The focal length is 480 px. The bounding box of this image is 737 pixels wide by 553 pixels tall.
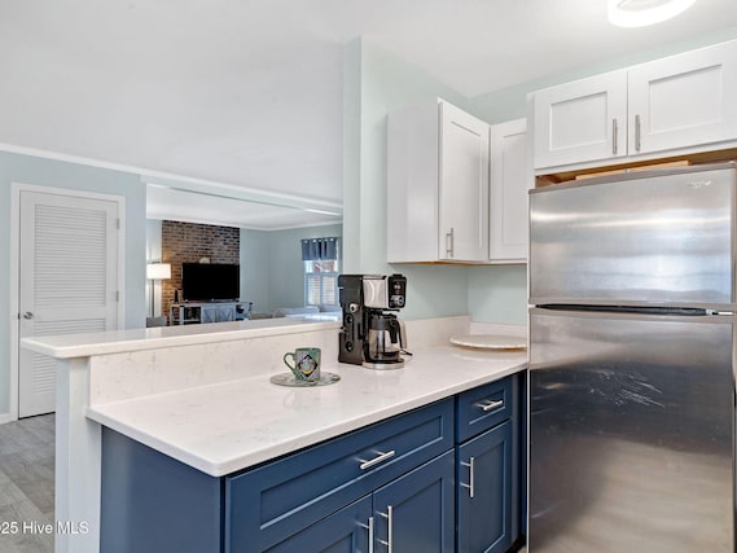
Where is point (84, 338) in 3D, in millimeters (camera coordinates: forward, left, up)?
(1544, 898, -197)

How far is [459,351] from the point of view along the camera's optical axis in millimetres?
2403

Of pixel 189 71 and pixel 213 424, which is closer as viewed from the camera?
pixel 213 424

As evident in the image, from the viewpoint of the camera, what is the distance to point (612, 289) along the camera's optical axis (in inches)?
67.9

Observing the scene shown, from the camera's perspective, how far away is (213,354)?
168 centimetres

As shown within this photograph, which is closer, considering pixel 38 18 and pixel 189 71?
pixel 38 18

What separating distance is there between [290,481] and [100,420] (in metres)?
0.61

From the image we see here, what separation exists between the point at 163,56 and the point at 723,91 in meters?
2.52

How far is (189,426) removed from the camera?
122cm

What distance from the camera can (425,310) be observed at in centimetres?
261

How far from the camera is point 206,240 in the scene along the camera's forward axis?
9.05 meters

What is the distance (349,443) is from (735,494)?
51.7 inches

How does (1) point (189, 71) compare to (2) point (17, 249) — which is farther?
(2) point (17, 249)

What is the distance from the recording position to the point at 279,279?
9858mm

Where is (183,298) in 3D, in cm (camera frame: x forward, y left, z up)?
(851, 325, -39)

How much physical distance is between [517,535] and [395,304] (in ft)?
3.75

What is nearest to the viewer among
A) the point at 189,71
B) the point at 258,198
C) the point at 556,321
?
the point at 556,321

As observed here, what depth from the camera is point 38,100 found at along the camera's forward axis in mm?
3136

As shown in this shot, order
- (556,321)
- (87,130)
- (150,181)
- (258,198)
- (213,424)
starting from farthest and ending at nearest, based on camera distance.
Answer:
(258,198) > (150,181) > (87,130) > (556,321) > (213,424)

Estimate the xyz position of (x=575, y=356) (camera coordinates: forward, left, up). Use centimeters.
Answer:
(180, -80, -31)

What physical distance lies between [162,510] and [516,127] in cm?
221

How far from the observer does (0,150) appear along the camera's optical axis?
409 cm

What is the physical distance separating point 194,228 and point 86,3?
7.16 meters
